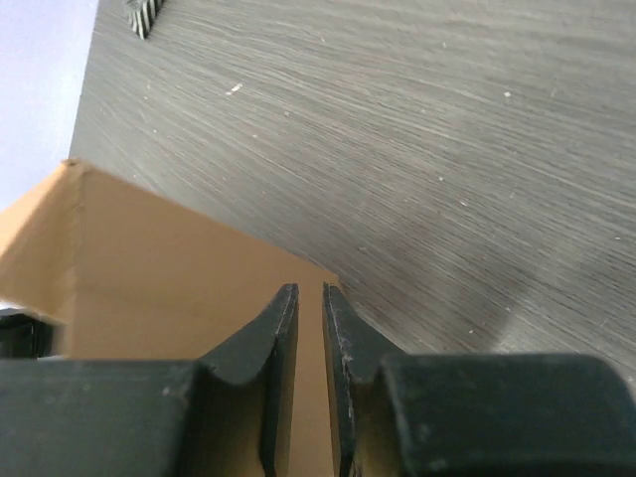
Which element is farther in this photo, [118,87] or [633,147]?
[118,87]

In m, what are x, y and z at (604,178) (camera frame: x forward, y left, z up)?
(0.184, -0.139, 0.031)

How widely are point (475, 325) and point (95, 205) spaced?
20.7cm

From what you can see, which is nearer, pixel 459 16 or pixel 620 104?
pixel 620 104

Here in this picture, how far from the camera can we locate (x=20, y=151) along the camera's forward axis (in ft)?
2.281

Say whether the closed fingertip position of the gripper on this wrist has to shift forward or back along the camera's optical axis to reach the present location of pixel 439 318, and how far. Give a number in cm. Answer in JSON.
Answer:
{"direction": "forward", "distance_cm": 8.7}

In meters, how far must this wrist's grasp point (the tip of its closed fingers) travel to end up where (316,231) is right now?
0.156

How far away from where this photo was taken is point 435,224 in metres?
0.240

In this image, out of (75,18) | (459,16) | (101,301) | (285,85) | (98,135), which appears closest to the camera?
(101,301)

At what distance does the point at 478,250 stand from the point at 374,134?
0.350ft

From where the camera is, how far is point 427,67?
0.245 meters

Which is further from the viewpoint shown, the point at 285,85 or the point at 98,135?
the point at 98,135

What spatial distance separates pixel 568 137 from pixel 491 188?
0.043m

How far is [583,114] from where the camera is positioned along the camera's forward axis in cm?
19.0

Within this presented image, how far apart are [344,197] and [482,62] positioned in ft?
0.396

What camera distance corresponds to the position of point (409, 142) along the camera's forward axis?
0.828 feet

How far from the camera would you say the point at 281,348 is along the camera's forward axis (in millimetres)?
91

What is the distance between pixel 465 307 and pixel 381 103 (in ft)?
0.477

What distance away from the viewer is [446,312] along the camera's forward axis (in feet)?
0.767

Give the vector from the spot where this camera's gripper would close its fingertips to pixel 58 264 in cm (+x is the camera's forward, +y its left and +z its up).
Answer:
(1.0, 10.3, 0.9)

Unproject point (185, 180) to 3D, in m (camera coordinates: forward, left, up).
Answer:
(0.432, 0.141, 0.069)

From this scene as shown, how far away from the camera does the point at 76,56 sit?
67.2cm

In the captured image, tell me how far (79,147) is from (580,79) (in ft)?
2.334

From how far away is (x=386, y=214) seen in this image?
0.263 meters

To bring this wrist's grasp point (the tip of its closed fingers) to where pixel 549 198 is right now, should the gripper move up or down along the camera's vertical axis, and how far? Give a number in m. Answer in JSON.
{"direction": "up", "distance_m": 0.041}

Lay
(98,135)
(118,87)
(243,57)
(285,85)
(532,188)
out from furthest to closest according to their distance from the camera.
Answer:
(98,135) > (118,87) > (243,57) > (285,85) > (532,188)

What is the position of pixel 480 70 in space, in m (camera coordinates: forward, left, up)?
(0.223, -0.097, 0.100)
